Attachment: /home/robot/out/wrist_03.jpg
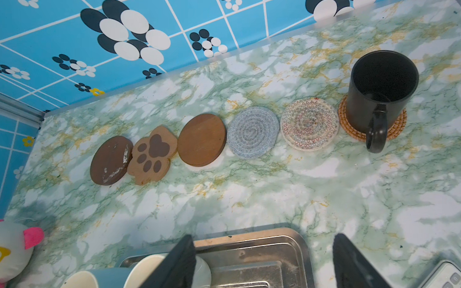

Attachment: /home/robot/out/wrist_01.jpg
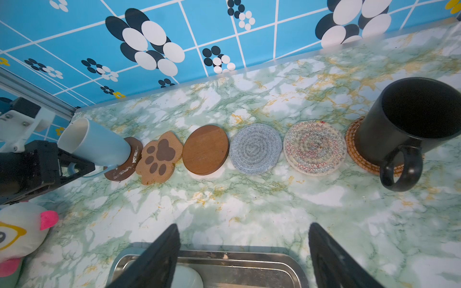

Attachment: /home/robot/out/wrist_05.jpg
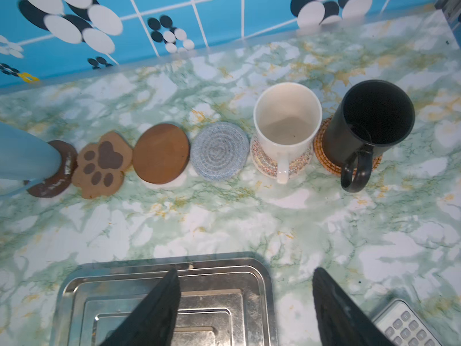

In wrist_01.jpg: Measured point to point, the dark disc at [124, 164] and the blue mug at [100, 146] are 7.9 centimetres apart.
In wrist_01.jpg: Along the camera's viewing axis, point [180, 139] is 40.1 centimetres out.
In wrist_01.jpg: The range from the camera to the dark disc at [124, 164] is 40.2 centimetres.
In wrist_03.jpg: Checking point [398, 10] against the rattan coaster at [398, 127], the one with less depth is the rattan coaster at [398, 127].
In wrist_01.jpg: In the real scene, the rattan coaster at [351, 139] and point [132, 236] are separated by 45.9 centimetres, point to point.
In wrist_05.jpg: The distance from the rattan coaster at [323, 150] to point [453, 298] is 25.0 centimetres.
